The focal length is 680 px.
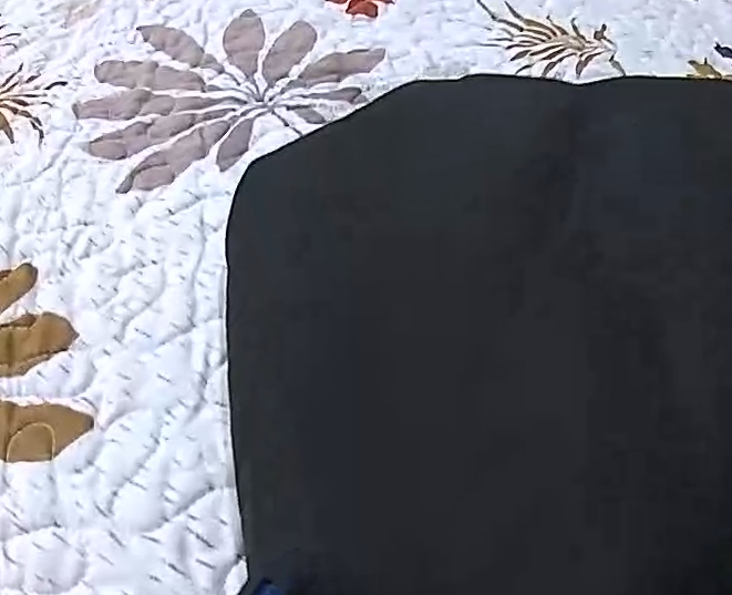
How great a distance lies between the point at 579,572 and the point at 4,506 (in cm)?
14.8

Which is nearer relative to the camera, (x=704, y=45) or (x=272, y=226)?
(x=272, y=226)

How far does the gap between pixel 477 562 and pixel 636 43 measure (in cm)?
35.7

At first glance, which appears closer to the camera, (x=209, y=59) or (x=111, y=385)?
(x=111, y=385)

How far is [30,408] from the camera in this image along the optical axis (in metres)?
0.184

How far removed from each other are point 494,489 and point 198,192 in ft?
0.566

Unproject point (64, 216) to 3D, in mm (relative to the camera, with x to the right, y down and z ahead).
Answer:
(-118, -35, 246)

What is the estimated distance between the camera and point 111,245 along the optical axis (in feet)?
0.767

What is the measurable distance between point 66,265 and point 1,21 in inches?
11.09

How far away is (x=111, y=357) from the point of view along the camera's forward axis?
0.198m

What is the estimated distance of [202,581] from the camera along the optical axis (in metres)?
0.152

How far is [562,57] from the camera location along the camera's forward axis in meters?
0.358

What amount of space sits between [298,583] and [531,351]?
74mm

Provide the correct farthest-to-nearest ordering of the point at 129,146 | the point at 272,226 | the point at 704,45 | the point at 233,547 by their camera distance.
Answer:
the point at 704,45, the point at 129,146, the point at 272,226, the point at 233,547

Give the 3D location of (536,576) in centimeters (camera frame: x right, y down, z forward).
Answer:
(3.3, 5.5, 12.3)

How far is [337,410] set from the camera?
0.158 meters

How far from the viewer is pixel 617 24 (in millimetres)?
396

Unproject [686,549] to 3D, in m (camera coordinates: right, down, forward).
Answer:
(0.063, 0.050, 0.118)

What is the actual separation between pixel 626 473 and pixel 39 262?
20.5cm

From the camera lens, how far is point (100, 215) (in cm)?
24.7

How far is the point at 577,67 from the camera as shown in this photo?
1.145 ft

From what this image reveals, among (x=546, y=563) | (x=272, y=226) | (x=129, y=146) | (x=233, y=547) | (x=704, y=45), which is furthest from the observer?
(x=704, y=45)

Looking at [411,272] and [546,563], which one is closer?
[546,563]
